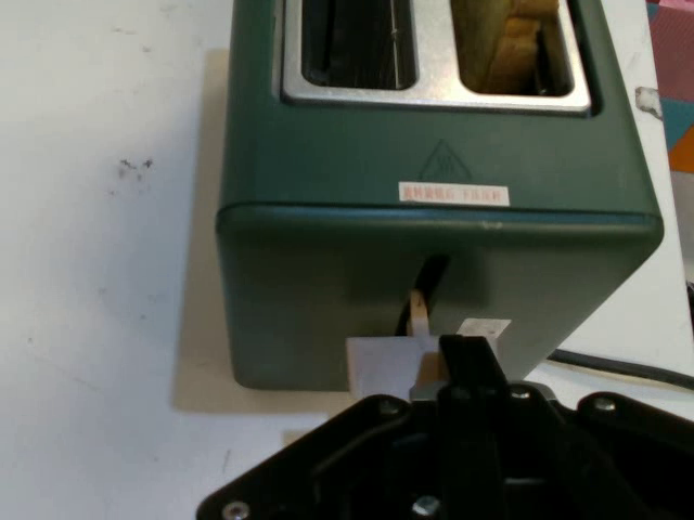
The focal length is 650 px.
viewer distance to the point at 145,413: 30.3 cm
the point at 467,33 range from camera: 24.5 cm
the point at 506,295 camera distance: 21.0 cm
